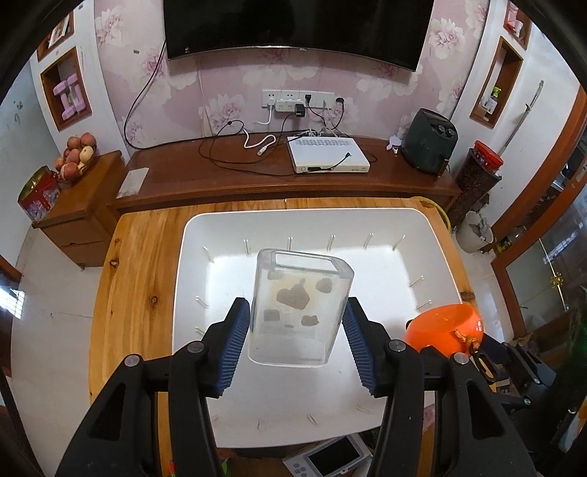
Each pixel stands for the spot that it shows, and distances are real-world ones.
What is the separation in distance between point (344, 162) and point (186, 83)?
0.777 meters

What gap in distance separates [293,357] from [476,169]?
1305 millimetres

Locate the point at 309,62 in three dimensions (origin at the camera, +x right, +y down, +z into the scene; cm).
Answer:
(6.3, -77.3, 71.9)

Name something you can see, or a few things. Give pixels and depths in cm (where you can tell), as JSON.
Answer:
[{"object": "TV cabinet", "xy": [220, 176], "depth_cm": 81.0}, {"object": "clear square plastic cup", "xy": [299, 306]}, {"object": "white bin", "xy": [433, 242], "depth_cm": 25.7}]

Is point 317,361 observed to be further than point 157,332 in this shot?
No

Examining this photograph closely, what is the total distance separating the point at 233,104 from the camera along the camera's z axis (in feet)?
2.784

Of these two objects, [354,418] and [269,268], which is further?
[354,418]

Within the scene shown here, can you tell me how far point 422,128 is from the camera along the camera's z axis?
0.828m

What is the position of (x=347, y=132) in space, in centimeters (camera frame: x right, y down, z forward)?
(27.8, -59.3, 105.5)

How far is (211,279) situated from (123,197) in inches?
30.92

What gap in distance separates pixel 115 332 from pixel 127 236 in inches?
6.63

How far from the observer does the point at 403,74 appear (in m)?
0.757

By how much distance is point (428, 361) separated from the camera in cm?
6.8

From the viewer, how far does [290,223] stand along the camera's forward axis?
27.2cm

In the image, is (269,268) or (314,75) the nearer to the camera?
(269,268)

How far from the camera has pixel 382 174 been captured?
90.6cm

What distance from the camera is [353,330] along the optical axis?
0.098m

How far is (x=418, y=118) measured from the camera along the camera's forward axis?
0.837 m
